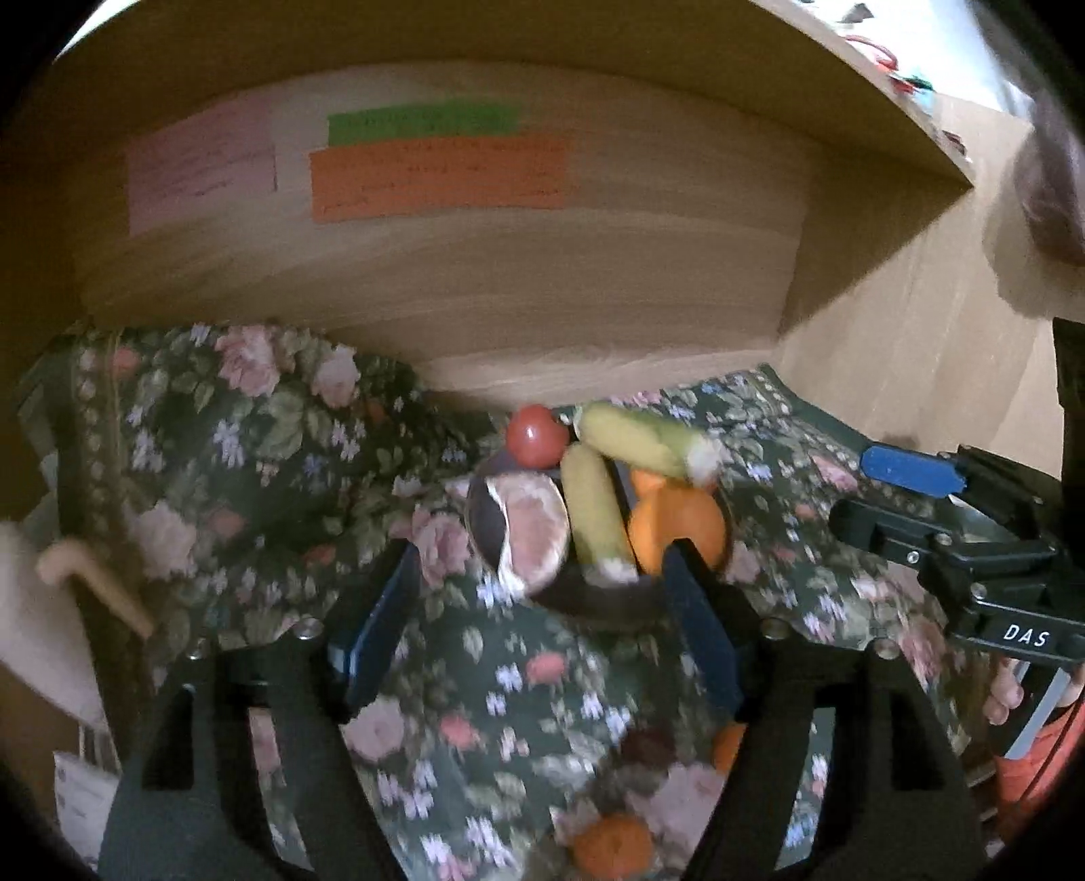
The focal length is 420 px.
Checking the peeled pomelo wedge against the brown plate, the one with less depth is the brown plate.
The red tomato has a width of 0.048 m.
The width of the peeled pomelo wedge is 0.041 m.
